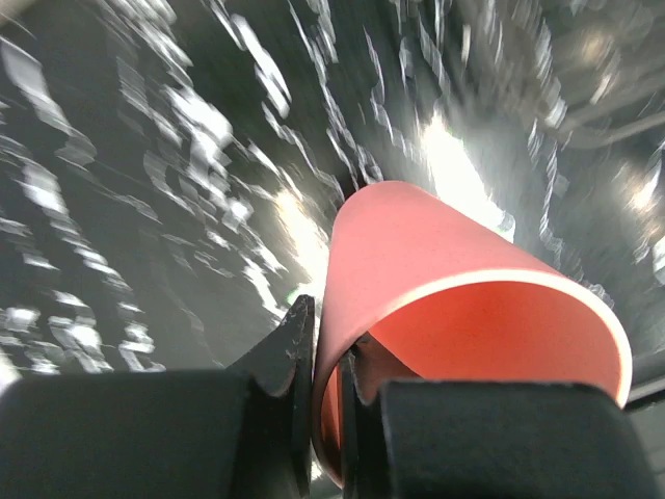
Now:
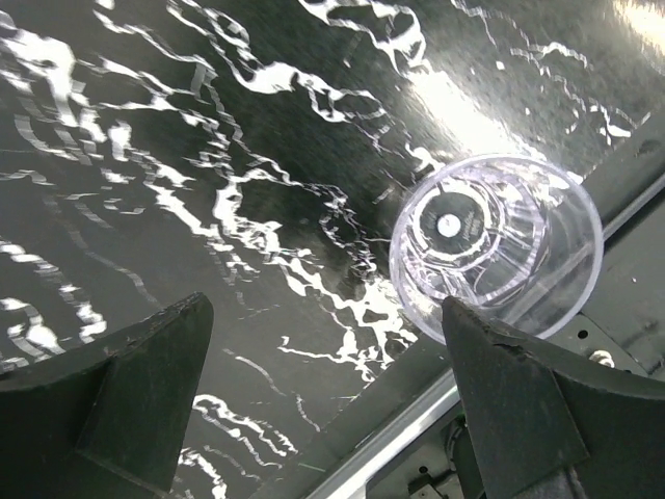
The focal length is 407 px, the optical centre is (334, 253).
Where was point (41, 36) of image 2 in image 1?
[204, 100]
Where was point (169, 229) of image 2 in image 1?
[244, 295]
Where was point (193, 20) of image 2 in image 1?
[344, 148]
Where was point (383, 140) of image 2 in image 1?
hidden
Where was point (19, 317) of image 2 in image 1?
[67, 311]
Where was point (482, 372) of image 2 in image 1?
on the gripper
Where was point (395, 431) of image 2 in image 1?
out of view
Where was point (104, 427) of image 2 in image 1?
on the gripper
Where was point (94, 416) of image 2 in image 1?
on the gripper
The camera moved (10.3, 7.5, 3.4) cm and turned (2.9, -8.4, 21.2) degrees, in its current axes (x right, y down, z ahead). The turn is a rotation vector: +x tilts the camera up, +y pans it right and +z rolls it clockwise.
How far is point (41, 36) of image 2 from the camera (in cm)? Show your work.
In image 1: (204, 100)
Lens distortion: small
Corrected for the turn = (204, 100) rotated by (-2.9, 8.4, -21.2) degrees = (228, 172)
Disparity in x = 228 − 41 = 187 px
Pixels from centre = 228 − 334 = -106 px
Depth = (focal length × move right − pixels from centre × move ahead) ÷ disparity = (407 × 10.3 − (-106) × 3.4) ÷ 187 = (4192.1 − (-360.4)) ÷ 187 = 4552.5 ÷ 187 = 24.3 cm
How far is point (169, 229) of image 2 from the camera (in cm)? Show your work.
In image 1: (244, 295)
Lens distortion: small
Corrected for the turn = (244, 295) rotated by (-2.9, 8.4, -21.2) degrees = (328, 333)
Disparity in x = 328 − 169 = 159 px
Pixels from centre = 328 − 334 = -6 px
Depth = (focal length × move right − pixels from centre × move ahead) ÷ disparity = (407 × 10.3 − (-6) × 3.4) ÷ 159 = (4192.1 − (-20.4)) ÷ 159 = 4212.5 ÷ 159 = 26.5 cm
